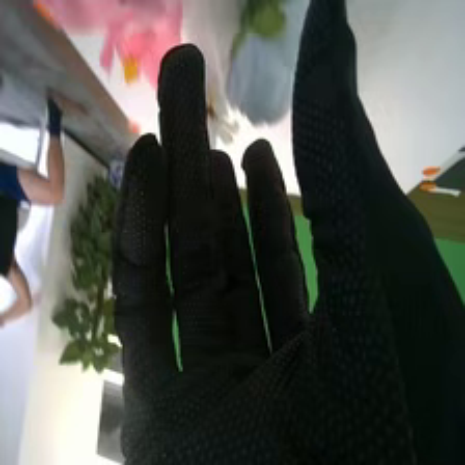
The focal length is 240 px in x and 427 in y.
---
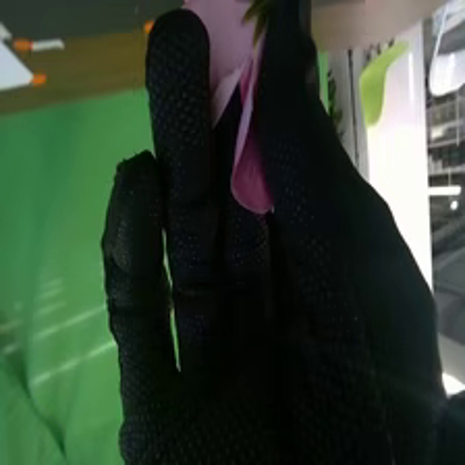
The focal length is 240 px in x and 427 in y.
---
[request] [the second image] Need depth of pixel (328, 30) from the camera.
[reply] It's 1.2 ft away.
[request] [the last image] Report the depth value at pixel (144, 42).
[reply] Close to 0.8 ft.
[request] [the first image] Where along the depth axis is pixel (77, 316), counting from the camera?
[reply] It's about 7.6 ft away.
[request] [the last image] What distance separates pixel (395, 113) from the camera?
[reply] Around 8.8 ft.
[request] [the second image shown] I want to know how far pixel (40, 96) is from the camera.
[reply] Somewhere near 0.9 ft.
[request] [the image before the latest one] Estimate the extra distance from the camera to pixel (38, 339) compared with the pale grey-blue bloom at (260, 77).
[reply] Roughly 6.4 ft.
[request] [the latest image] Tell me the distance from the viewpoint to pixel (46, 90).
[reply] That's 0.9 ft.
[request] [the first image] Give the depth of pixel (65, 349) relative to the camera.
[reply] Approximately 7.3 ft.
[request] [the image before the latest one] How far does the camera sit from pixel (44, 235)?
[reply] That's 7.1 ft.
